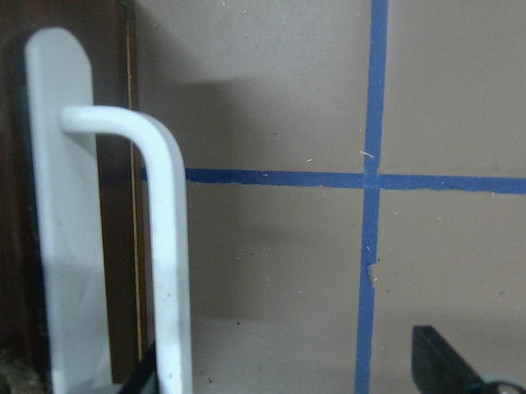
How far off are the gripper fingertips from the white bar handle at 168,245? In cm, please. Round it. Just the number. 7
